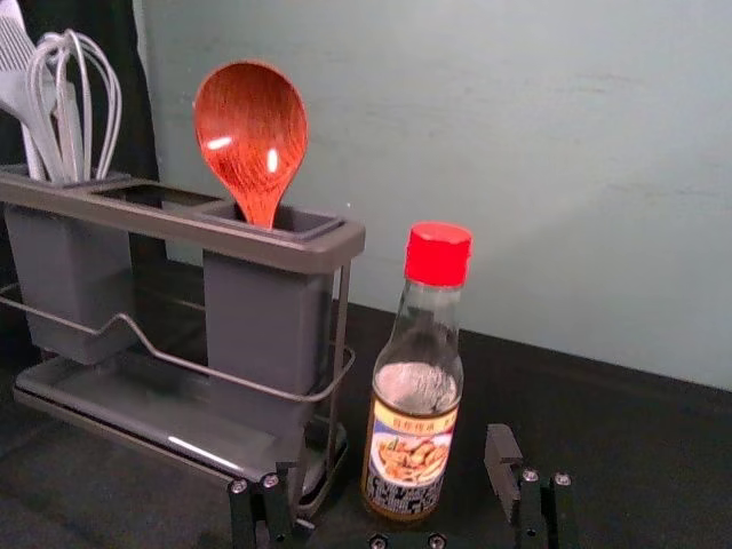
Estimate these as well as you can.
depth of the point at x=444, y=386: 22 centimetres.
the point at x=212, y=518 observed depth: 25 centimetres.
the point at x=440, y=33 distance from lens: 67 centimetres.
